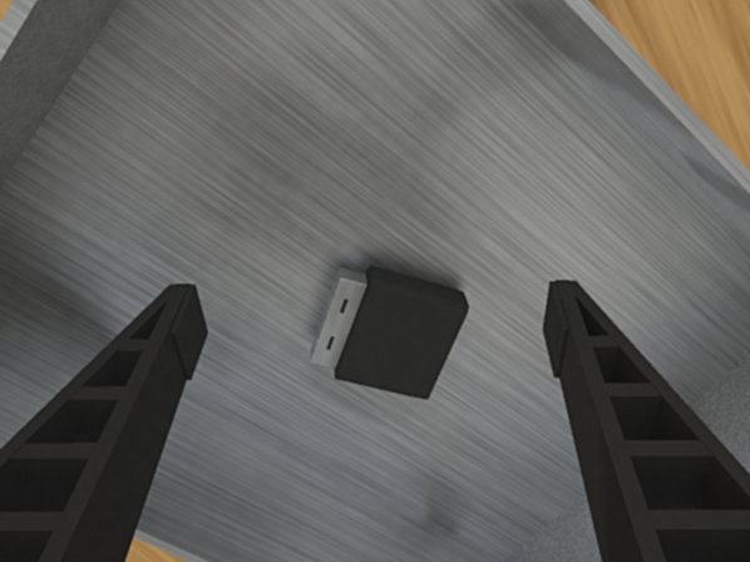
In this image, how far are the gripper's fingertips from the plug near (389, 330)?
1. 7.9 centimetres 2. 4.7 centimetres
2
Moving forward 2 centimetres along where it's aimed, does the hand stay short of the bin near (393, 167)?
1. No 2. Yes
2
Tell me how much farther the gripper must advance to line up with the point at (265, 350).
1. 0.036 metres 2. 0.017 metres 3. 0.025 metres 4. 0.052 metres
1
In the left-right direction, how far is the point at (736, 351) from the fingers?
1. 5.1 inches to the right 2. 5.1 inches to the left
1
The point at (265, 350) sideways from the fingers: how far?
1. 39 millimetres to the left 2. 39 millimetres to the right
1
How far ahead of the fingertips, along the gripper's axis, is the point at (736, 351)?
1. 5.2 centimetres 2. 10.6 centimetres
1
